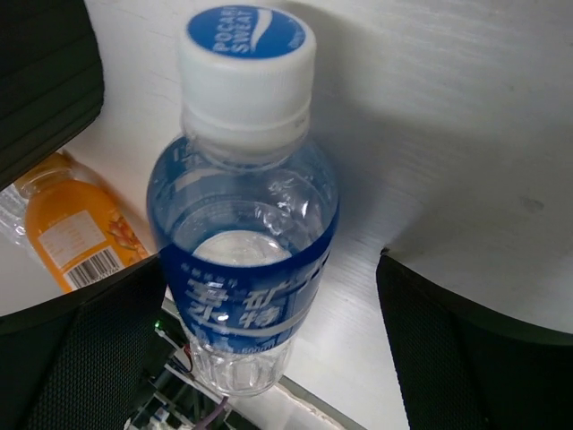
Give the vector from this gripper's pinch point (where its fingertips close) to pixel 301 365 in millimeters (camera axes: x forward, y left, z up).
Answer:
(154, -19, -109)

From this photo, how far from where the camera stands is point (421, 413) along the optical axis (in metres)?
0.098

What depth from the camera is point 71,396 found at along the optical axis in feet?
0.271

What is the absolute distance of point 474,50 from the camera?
0.078m

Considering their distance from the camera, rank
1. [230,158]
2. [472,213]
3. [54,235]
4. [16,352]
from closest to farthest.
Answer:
[16,352] → [230,158] → [472,213] → [54,235]

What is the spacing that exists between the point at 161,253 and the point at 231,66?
59mm

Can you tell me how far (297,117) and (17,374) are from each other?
0.078 metres

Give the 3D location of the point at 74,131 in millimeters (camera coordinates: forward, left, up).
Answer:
(184, 112, 47)

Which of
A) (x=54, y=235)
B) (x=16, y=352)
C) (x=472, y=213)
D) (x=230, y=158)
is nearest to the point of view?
(x=16, y=352)

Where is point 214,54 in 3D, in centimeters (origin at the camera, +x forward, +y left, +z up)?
(6.9, 1.4, 3.3)

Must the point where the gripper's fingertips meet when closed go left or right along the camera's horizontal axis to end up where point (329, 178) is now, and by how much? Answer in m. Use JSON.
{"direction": "right", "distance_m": 0.020}

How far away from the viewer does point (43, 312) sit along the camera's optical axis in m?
0.084

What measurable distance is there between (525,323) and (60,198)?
0.908 ft

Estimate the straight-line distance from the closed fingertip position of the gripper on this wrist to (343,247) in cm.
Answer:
3.2

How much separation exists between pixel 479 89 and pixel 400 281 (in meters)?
0.062

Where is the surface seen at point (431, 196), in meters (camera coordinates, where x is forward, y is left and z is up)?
(0.112, -0.046, 0.008)

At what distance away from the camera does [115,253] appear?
0.250 m

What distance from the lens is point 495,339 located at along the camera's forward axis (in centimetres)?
6.4

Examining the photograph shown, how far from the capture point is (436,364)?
0.088 m

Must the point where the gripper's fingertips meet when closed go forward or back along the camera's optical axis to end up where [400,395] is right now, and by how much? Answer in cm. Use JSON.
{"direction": "forward", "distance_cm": 8.3}

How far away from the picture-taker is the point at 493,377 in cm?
6.3

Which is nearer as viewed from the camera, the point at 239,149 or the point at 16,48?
the point at 239,149

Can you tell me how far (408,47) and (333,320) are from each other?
161 millimetres

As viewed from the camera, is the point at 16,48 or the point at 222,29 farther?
the point at 16,48

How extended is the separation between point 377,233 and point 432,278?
0.092 ft

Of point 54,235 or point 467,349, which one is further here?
point 54,235

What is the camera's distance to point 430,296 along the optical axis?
9.6cm
